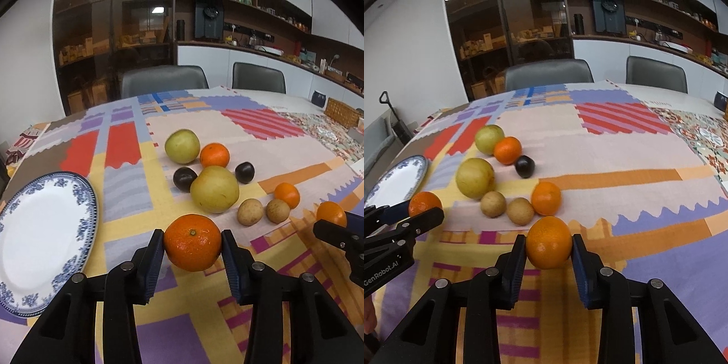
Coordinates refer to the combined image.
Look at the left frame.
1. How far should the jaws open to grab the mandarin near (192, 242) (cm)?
3.9 cm
